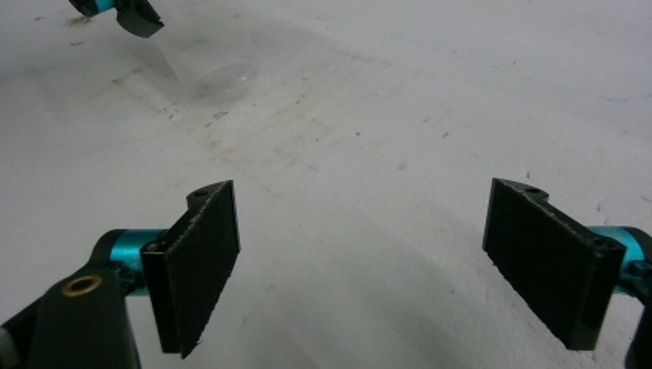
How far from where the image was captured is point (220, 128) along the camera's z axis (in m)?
0.19

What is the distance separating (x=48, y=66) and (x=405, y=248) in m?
0.30

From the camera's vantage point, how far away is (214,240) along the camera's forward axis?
84mm

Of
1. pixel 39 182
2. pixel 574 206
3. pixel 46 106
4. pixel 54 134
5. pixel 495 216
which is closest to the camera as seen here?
pixel 495 216

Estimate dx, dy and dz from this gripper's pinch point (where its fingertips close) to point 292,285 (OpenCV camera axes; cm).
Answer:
(-2.1, 3.1, 1.1)

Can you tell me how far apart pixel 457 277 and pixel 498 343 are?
0.94 inches

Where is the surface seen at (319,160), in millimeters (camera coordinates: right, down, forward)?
(-3, -11, 165)

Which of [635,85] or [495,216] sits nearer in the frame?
[495,216]

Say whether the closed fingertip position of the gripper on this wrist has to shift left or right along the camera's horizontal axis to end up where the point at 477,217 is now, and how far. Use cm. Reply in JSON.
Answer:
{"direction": "right", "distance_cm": 5.3}

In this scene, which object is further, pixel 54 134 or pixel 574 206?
pixel 54 134

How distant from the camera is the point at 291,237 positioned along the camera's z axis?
13.7 cm

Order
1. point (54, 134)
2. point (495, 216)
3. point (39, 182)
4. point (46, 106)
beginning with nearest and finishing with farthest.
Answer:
point (495, 216)
point (39, 182)
point (54, 134)
point (46, 106)

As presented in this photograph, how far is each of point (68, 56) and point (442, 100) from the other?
28.7cm

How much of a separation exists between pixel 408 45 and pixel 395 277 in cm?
17.7

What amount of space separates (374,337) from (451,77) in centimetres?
16.2

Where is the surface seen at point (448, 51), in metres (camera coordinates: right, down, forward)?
(0.083, -0.090, 0.226)

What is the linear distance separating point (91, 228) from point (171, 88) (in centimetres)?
11.1

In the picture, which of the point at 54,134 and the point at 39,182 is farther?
the point at 54,134

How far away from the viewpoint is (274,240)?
137 mm

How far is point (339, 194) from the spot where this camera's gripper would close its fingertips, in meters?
0.04

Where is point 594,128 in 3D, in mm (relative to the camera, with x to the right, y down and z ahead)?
(134, -28, 165)

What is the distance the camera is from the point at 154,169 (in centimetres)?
17.0

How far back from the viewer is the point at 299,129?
7.18 inches

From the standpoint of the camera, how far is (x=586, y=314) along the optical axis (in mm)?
66

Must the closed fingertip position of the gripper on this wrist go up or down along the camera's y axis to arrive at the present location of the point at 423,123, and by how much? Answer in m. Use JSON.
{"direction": "up", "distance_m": 0.039}

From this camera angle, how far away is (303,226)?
140 mm

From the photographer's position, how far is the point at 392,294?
118 mm
